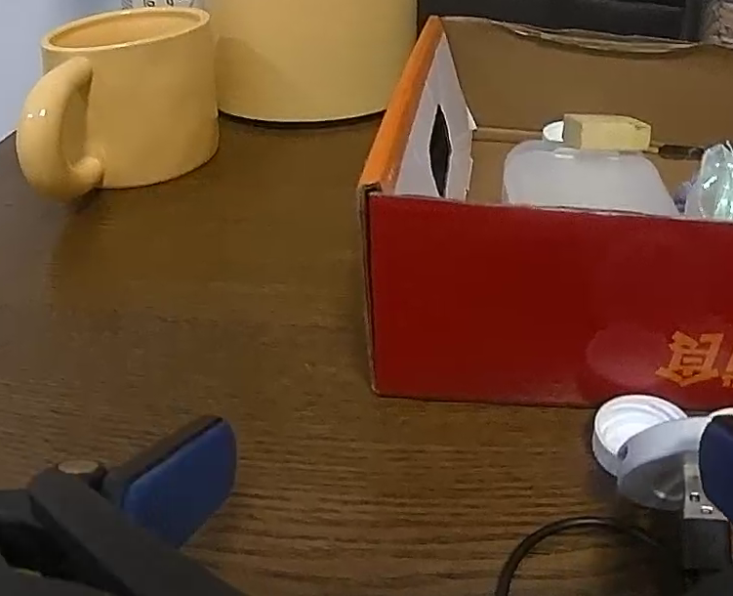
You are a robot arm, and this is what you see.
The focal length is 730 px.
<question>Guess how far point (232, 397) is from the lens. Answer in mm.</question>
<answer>231 mm from the camera.</answer>
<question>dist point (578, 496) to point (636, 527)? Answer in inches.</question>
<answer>I'd say 0.7 in.</answer>
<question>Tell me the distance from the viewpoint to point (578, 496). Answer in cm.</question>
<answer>The camera is 18.8 cm from point (578, 496).</answer>
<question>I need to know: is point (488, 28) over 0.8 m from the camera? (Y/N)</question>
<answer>N.</answer>
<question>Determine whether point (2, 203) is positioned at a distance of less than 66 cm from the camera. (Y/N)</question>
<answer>Y.</answer>
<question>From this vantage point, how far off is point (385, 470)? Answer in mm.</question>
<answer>It's 202 mm away.</answer>
